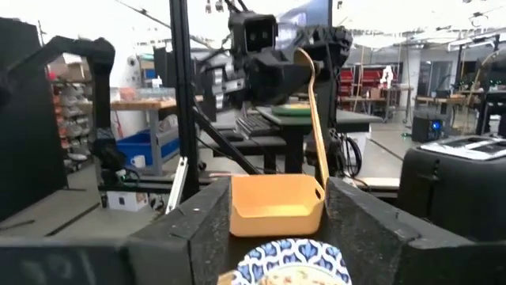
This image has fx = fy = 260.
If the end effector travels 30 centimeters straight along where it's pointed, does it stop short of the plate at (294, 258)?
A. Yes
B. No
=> B.
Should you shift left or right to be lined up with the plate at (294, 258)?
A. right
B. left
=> A.
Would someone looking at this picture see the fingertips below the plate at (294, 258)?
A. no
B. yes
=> A.
